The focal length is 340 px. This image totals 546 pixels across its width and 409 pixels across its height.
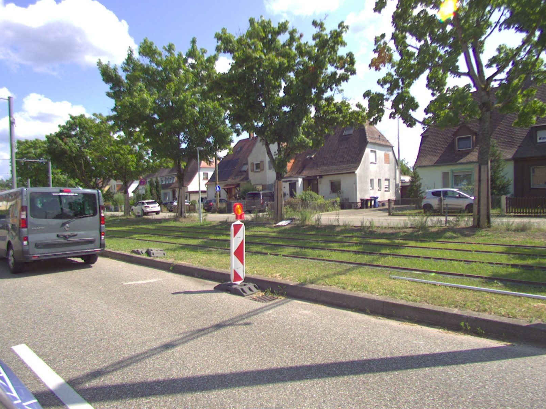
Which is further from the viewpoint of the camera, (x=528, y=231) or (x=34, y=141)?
(x=34, y=141)

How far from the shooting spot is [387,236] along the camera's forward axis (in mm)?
12859

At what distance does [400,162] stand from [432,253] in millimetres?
29280

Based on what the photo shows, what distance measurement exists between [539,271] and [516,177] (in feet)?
66.0

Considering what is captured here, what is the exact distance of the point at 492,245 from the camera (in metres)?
9.81

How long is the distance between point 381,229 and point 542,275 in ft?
26.4

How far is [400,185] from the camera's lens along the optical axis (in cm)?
3694

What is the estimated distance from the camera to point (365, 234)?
13390 millimetres

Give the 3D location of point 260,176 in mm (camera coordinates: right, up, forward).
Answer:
(-1407, 3153, 39349)

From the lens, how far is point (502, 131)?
81.4 feet

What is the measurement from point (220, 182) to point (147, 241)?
101 ft

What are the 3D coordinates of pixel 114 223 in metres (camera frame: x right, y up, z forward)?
(-3.78, -0.43, 8.10)

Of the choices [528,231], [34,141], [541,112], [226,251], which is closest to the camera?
[226,251]

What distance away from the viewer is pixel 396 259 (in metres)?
8.19

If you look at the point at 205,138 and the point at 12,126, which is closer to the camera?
the point at 12,126

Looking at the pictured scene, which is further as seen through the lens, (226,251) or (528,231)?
(528,231)

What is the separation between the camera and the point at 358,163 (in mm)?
31011

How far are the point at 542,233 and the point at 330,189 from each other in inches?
878

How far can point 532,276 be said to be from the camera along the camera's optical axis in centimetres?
611

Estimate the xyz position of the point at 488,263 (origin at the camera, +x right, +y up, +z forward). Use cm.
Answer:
(453, -121, 717)

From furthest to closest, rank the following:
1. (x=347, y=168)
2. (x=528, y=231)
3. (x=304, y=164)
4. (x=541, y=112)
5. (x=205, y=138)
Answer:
(x=304, y=164)
(x=347, y=168)
(x=205, y=138)
(x=541, y=112)
(x=528, y=231)

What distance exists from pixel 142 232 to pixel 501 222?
16.4 m

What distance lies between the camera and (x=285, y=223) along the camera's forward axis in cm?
1779
